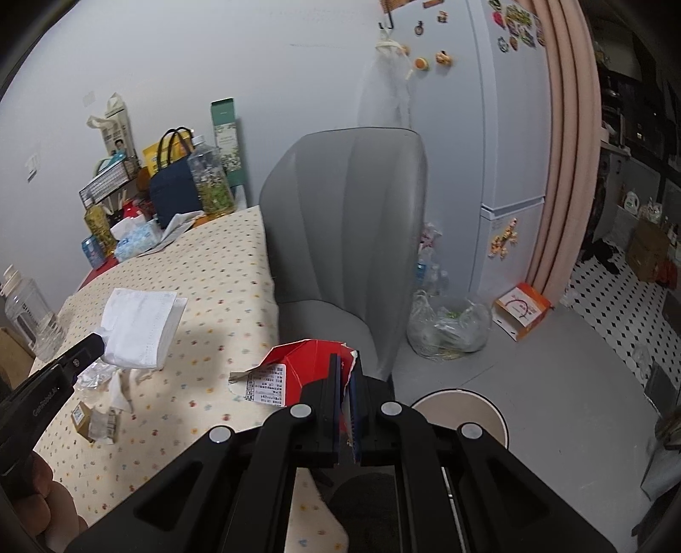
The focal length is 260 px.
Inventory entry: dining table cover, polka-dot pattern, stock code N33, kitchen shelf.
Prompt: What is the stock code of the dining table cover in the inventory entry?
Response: The stock code of the dining table cover is N33.

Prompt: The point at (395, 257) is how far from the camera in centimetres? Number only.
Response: 45.0

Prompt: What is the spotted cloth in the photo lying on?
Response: The spotted cloth is lying on the table.

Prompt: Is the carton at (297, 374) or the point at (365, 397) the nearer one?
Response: point at (365, 397)

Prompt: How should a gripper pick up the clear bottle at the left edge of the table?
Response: Grip its body gently, keeping it upright.

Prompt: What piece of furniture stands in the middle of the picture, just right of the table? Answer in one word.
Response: Chair

